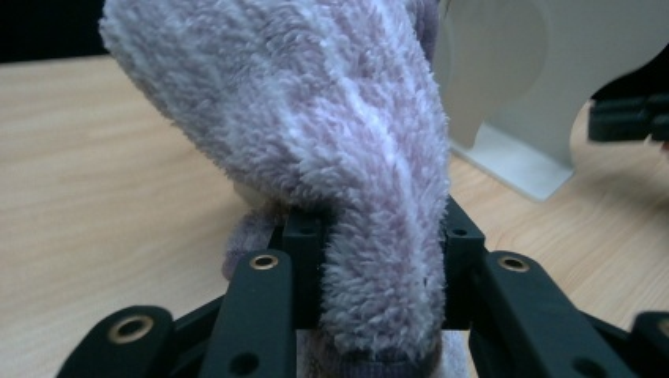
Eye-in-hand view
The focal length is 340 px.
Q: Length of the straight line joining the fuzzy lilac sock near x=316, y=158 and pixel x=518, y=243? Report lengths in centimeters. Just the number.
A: 24.5
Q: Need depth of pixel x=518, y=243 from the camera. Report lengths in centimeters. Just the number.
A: 26.7
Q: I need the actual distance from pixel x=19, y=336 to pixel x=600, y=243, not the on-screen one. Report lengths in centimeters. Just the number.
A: 39.3
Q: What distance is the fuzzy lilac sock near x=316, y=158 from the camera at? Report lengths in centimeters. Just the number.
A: 7.7
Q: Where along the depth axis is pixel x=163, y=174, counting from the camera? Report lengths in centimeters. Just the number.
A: 27.8
